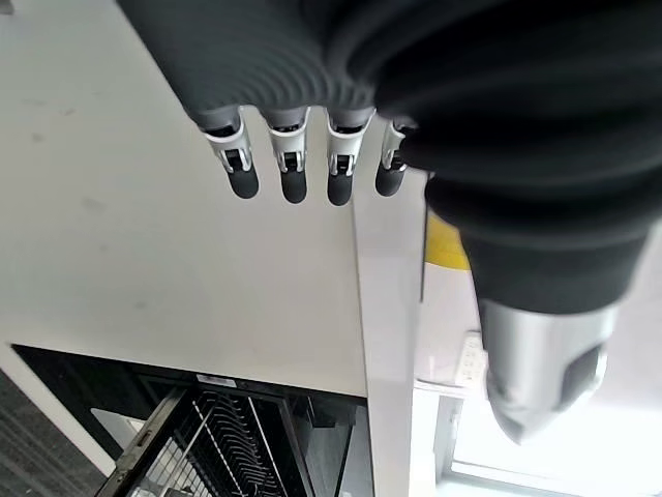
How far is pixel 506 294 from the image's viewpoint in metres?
0.064

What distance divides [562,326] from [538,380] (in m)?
0.016

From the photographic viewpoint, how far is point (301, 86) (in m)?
0.063

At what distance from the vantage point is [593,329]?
61 millimetres

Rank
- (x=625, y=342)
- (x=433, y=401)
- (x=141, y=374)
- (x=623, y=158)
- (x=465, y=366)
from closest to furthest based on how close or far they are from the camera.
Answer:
(x=623, y=158) < (x=141, y=374) < (x=625, y=342) < (x=465, y=366) < (x=433, y=401)

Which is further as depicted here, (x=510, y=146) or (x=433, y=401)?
(x=433, y=401)

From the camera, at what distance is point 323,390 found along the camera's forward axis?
343mm

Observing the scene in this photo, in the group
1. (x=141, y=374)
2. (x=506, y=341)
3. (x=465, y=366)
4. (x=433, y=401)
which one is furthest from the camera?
(x=433, y=401)

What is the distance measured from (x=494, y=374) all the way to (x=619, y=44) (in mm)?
67

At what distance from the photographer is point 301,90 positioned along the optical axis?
0.064 metres

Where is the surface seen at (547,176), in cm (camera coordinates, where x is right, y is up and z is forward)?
(3.0, 1.3, 4.7)

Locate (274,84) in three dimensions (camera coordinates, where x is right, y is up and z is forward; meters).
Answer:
(-0.013, 0.036, 0.064)

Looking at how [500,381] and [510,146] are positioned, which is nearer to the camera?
[510,146]

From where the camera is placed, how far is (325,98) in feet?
0.216

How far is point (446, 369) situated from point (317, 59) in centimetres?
105.8

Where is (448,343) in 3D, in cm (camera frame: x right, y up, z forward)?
(31.4, -21.6, 92.8)

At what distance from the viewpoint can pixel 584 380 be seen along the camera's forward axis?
6.9 cm

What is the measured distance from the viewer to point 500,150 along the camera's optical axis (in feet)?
0.161

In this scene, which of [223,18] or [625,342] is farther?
[625,342]

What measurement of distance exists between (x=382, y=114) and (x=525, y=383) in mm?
66

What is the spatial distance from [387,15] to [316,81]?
1.8cm

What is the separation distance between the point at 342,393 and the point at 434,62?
0.329 m

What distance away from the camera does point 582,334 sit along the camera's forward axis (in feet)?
0.202
